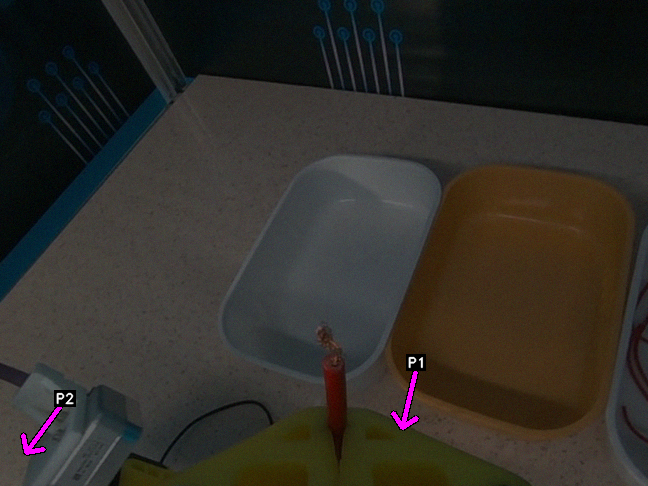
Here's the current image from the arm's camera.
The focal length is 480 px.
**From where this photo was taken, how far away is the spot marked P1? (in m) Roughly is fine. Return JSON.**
{"result_m": 0.08}

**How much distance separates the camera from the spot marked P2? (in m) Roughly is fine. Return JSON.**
{"result_m": 0.48}

